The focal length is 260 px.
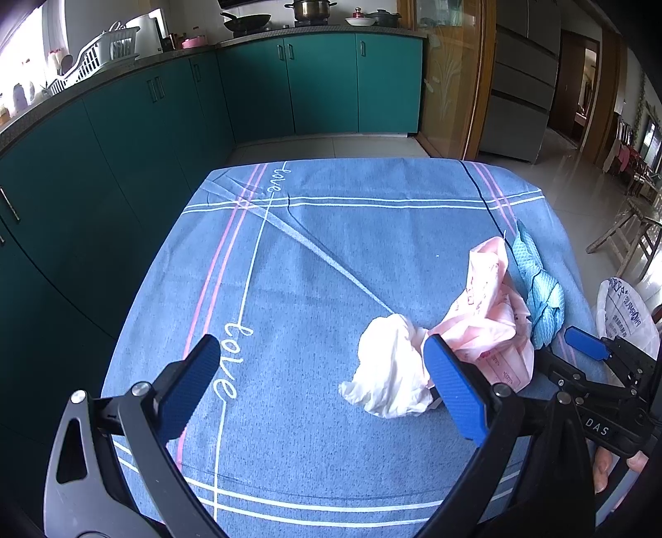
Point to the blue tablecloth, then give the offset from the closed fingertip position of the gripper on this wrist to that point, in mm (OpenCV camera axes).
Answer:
[310,257], offset (-9, -44, 114)

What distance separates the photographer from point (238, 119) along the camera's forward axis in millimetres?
1411

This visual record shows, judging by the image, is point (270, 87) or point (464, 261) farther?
point (270, 87)

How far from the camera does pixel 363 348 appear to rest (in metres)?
0.15

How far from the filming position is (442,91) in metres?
1.04

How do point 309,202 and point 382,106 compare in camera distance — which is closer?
point 309,202

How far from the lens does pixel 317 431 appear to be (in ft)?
0.47

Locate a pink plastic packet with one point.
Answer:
(488, 314)

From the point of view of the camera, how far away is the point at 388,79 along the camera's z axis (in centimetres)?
122.6

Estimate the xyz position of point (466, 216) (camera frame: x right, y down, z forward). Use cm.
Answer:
(17.9, -6.1, 27.1)

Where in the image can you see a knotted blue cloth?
[542,289]

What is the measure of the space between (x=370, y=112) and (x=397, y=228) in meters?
1.51

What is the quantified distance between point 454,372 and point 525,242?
0.794 feet

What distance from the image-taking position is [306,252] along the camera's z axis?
0.816 feet

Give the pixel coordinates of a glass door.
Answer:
(450,83)

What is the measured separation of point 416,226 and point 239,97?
1.57 m

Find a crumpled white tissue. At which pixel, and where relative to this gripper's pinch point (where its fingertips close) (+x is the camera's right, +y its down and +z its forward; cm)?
(393, 368), offset (3.9, 1.9, -0.7)

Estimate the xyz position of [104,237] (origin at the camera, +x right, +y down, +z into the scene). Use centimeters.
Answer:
(-60.2, -8.0, 51.2)

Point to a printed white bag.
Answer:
[624,314]

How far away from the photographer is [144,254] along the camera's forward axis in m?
0.71

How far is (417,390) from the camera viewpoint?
11.7 centimetres

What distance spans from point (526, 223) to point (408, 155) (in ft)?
4.29

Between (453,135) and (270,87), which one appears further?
(270,87)
